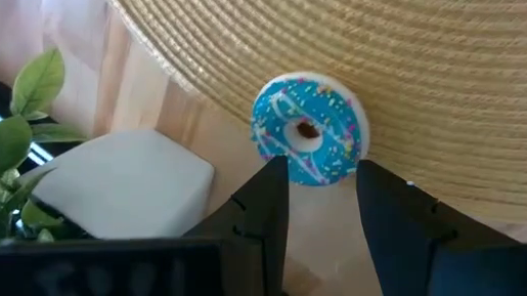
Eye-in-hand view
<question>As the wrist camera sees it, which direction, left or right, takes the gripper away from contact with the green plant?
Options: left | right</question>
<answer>right</answer>
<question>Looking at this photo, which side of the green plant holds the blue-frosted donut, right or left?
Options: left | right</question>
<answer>right</answer>
